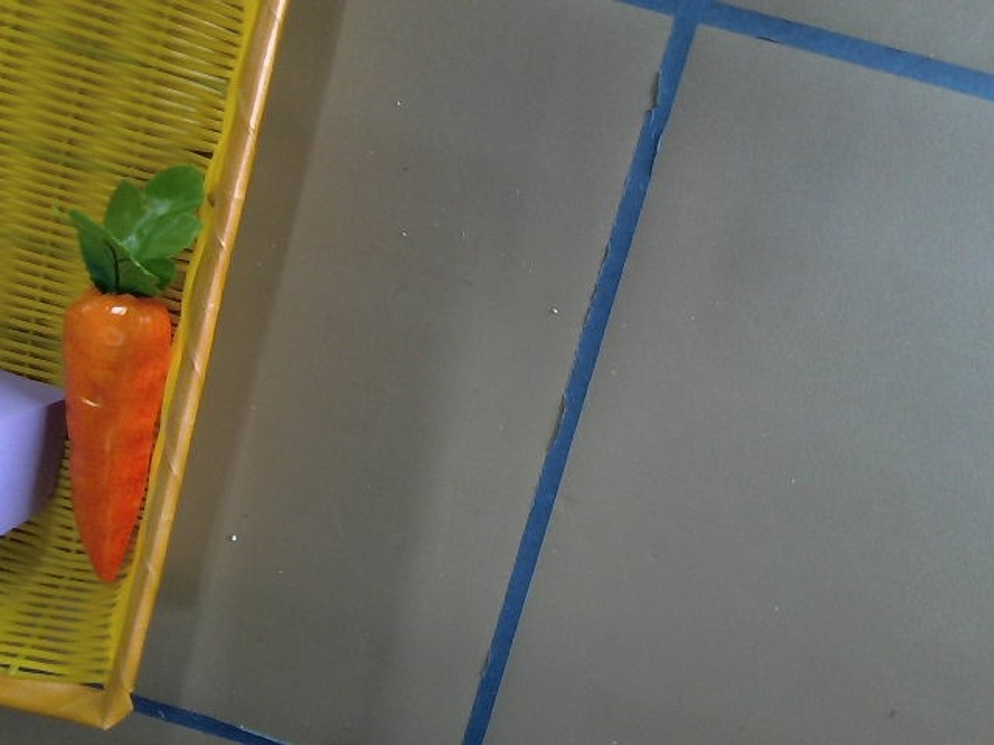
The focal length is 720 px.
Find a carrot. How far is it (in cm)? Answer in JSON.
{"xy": [115, 326], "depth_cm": 29.9}
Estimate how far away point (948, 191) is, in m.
0.311
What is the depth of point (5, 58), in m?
0.317
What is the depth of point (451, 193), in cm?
32.4
